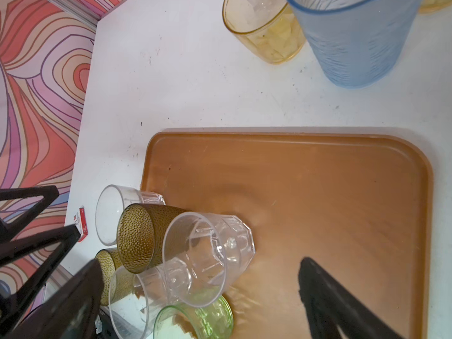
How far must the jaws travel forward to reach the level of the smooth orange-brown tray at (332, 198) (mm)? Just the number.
116
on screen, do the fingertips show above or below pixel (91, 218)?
below
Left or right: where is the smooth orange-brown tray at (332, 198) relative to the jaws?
right
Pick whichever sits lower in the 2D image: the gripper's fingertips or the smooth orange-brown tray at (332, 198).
the gripper's fingertips
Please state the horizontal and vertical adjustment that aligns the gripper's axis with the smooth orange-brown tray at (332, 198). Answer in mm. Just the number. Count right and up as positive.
(147, -58)
